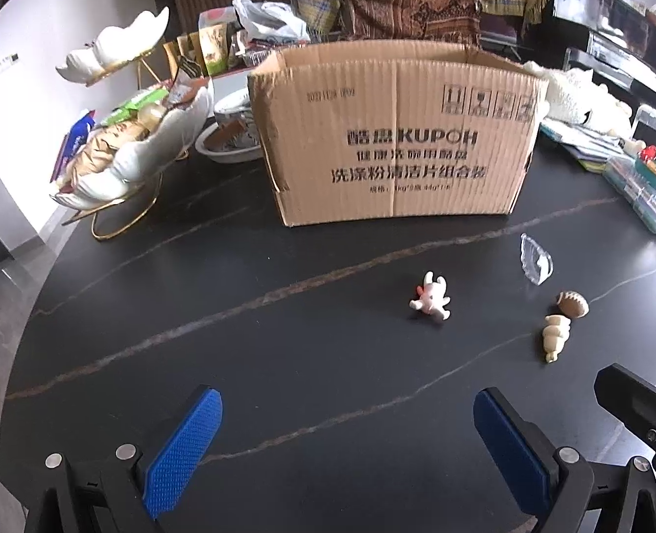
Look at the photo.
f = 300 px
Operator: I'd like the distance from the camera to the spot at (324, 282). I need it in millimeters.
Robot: roughly 249 mm
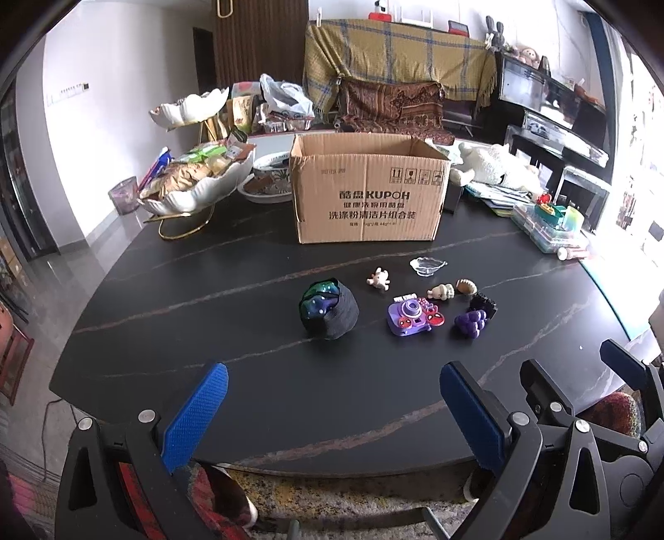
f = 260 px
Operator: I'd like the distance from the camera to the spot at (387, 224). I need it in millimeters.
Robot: roughly 394 mm
